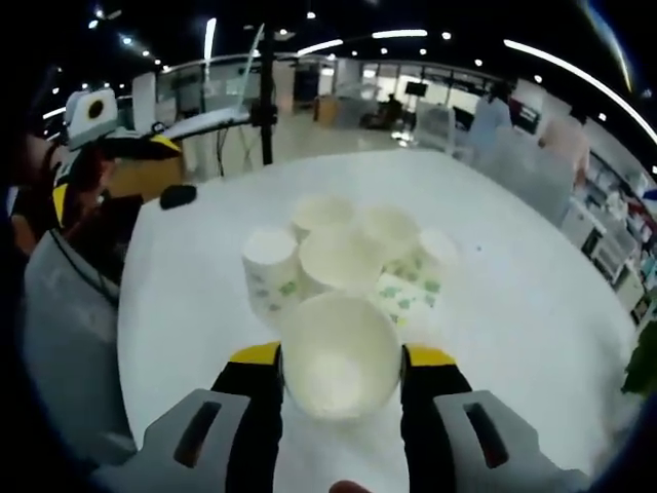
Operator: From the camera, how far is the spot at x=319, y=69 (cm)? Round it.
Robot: around 421 centimeters
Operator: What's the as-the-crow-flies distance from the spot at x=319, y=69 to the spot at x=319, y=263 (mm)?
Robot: around 6211 millimeters
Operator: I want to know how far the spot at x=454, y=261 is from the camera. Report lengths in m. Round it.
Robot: around 0.20 meters
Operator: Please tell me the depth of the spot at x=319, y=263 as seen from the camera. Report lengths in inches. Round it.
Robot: around 7 inches
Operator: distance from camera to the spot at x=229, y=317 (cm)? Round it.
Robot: around 22 centimeters
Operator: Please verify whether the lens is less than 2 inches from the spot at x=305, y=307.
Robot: no
